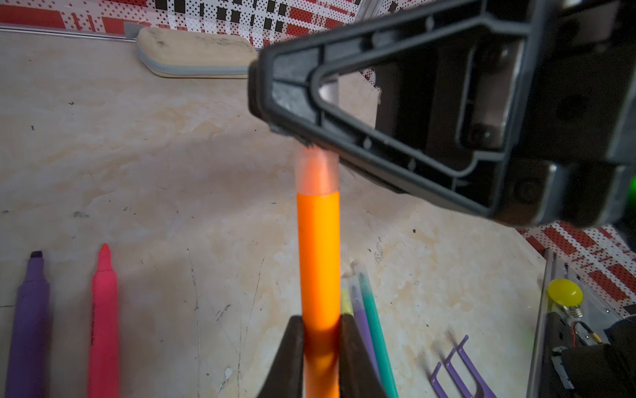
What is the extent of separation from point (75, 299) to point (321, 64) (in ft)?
0.795

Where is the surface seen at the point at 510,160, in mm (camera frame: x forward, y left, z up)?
(74, -63, 12)

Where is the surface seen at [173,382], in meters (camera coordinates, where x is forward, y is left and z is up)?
(0.171, 0.107, -0.127)

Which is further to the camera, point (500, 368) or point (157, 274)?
point (500, 368)

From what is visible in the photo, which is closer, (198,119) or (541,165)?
(541,165)

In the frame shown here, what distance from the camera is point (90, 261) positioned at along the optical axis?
0.629 feet

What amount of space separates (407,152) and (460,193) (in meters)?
0.026

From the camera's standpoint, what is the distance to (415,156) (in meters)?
0.070

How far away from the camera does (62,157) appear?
0.751ft

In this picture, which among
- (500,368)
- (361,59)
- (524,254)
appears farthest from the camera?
(524,254)

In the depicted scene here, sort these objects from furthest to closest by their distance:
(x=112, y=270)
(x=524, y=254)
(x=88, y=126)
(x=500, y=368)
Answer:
(x=524, y=254)
(x=500, y=368)
(x=88, y=126)
(x=112, y=270)

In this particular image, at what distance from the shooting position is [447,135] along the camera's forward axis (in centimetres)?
7.9

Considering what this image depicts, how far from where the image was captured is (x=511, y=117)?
0.069 m

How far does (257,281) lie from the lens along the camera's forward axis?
23.5cm

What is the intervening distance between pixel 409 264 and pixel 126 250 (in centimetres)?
33.3

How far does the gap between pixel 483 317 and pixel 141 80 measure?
0.585 metres

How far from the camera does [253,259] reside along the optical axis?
9.71 inches

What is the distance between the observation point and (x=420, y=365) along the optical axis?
0.830 feet

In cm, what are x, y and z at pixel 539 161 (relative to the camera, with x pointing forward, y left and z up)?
(6.8, -6.7, 1.1)

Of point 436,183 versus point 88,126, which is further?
point 88,126

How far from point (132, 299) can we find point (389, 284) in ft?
0.888

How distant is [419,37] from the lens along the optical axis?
0.206ft

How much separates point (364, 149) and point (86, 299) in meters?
0.238
